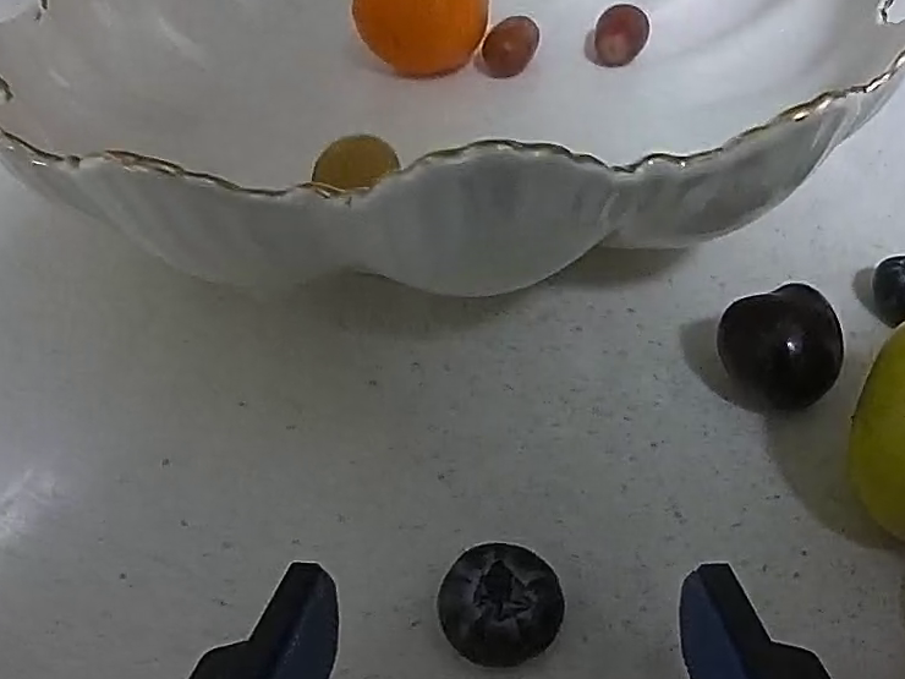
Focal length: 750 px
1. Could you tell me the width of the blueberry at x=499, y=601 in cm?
2.2 cm
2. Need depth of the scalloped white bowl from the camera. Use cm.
23.7 cm
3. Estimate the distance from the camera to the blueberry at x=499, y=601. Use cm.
12.6 cm
